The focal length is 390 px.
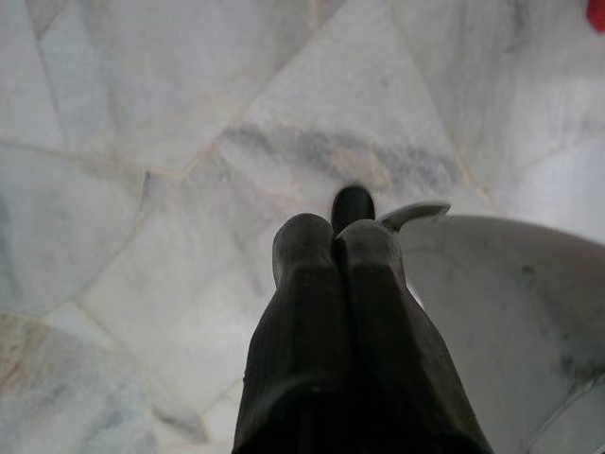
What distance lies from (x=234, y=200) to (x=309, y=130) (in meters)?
0.169

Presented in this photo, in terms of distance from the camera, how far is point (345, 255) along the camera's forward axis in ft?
0.267

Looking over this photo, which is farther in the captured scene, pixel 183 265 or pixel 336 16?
pixel 183 265

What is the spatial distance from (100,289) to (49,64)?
397 mm

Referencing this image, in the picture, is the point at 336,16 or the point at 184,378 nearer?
the point at 336,16

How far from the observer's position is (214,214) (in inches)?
25.81

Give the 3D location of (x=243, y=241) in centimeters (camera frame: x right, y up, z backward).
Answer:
(-10.7, -2.4, -65.9)

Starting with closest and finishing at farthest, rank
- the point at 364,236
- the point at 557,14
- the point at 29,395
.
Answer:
the point at 364,236
the point at 557,14
the point at 29,395

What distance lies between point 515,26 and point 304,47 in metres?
0.322

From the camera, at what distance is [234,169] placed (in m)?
0.642

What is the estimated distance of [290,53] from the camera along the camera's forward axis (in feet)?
1.991

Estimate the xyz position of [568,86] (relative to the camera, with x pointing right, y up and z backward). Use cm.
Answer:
(40.3, 21.7, -58.6)

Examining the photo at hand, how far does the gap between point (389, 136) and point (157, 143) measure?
1.267 feet

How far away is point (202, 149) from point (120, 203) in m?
0.176

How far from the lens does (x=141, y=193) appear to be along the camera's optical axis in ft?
2.167

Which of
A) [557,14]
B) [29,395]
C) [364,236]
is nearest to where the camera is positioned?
[364,236]

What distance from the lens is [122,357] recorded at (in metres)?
0.709

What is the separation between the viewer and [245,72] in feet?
2.026

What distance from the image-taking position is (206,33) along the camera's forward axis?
2.014 feet

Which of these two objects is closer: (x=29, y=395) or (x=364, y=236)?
(x=364, y=236)

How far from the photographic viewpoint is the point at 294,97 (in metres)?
0.617

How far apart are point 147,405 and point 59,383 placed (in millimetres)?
176

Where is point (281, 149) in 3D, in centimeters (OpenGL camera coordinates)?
(-4.1, 12.7, -63.1)
